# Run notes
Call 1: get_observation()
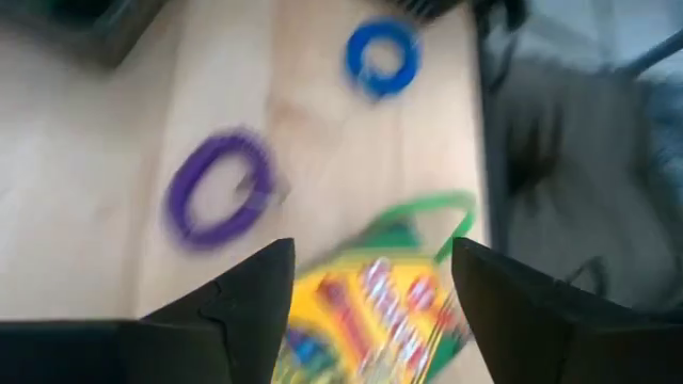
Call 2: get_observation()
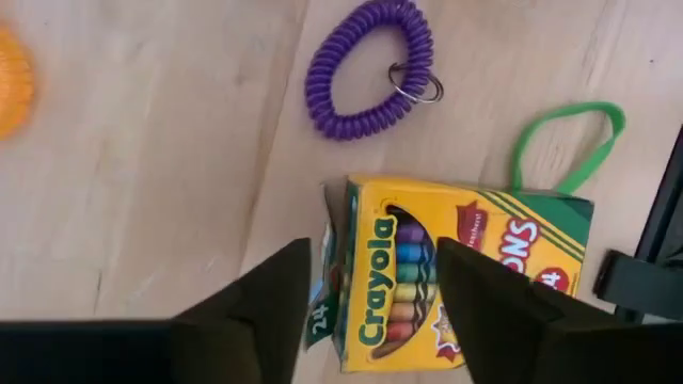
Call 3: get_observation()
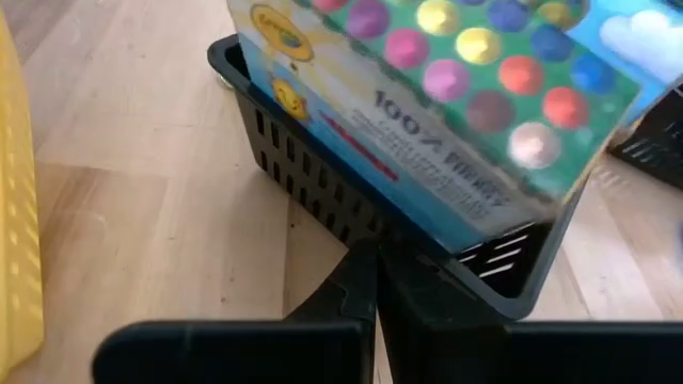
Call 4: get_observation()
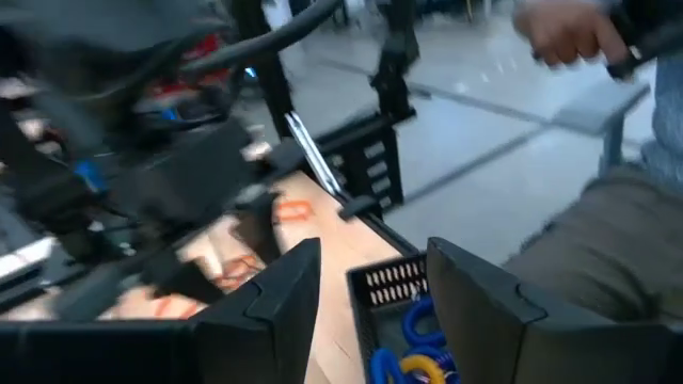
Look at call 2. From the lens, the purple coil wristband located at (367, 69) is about 13.8 cm away.
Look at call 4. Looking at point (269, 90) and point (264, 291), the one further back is point (269, 90).
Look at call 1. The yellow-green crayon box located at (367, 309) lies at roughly 15.6 cm from the camera.
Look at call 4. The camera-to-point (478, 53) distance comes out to 379.5 cm.
